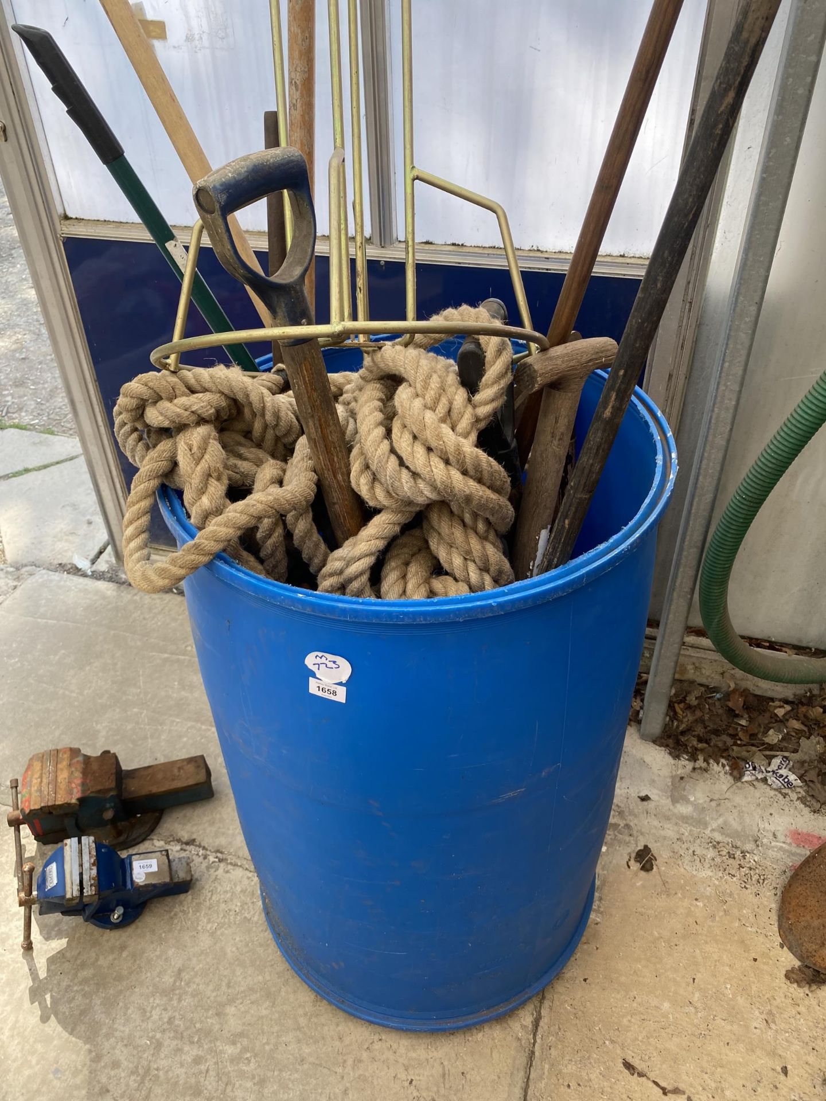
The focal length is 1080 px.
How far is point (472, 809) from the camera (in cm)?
132.5
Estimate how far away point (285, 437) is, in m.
1.400
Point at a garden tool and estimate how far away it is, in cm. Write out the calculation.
Location: (285, 308)
Endpoints: (242, 156), (351, 533)
Apparent size = √((351 − 242)² + (533 − 156)²) = 392 px
Physical size ≈ 41.3 cm
Depth = focal length × physical size / apparent size = 1080 × 41.3 / 392 = 113.8 cm
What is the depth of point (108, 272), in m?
2.276
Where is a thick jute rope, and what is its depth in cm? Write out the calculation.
Location: (280, 471)
Endpoints: (131, 461), (505, 475)
Apparent size = √((505 − 131)² + (475 − 461)²) = 374 px
Physical size ≈ 44.1 cm
Depth = focal length × physical size / apparent size = 1080 × 44.1 / 374 = 127.3 cm
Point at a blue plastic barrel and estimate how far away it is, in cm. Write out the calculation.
Location: (437, 756)
Endpoints: (316, 987), (641, 392)
Apparent size = √((641 − 316)² + (987 − 392)²) = 678 px
Physical size ≈ 83.8 cm
Depth = focal length × physical size / apparent size = 1080 × 83.8 / 678 = 133.5 cm
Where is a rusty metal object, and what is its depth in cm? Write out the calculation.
Location: (100, 795)
Endpoints: (12, 804), (210, 786)
Apparent size = √((210 − 12)² + (804 − 786)²) = 199 px
Physical size ≈ 35.6 cm
Depth = focal length × physical size / apparent size = 1080 × 35.6 / 199 = 193.2 cm
